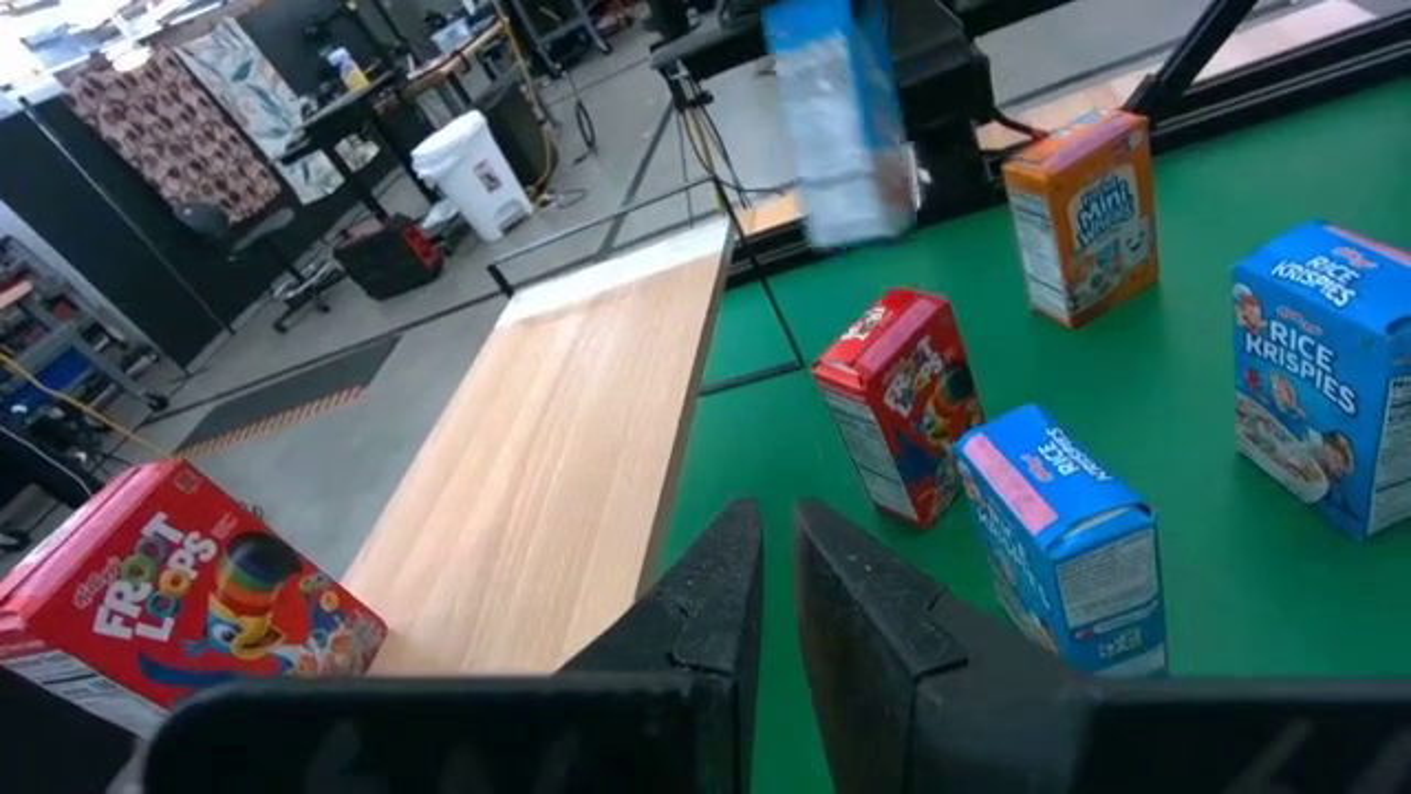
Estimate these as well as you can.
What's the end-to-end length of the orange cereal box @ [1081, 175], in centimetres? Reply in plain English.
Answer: 12.6 cm end to end.
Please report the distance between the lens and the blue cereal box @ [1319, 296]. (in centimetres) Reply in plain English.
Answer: 27.6 cm from the camera.
